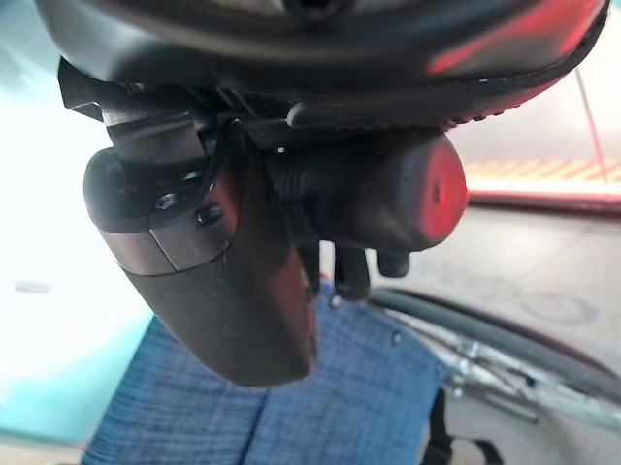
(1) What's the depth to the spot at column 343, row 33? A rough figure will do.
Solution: 4 centimeters or so.
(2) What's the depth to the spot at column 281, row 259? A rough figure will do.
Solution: 7 centimeters or so.
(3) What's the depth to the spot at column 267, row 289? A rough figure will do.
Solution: 7 centimeters or so.
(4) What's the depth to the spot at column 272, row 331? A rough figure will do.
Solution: 7 centimeters or so.
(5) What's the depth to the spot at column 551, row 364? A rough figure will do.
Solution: 25 centimeters or so.
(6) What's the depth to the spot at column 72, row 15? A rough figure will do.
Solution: 4 centimeters or so.
